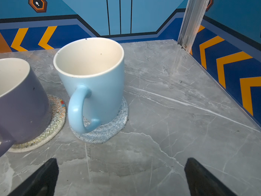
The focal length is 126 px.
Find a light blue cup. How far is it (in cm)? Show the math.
Position in the image: (100, 85)
Edges: (66, 91), (124, 75)
Size in the image = √((124 − 66)² + (91 − 75)²) = 60 px
Physical size ≈ 6.9 cm
Distance from the camera = focal length × physical size / size in the image = 126 × 6.9 / 60 = 14.5 cm
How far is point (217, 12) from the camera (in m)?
0.336
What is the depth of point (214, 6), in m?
0.341
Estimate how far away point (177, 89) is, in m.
0.268
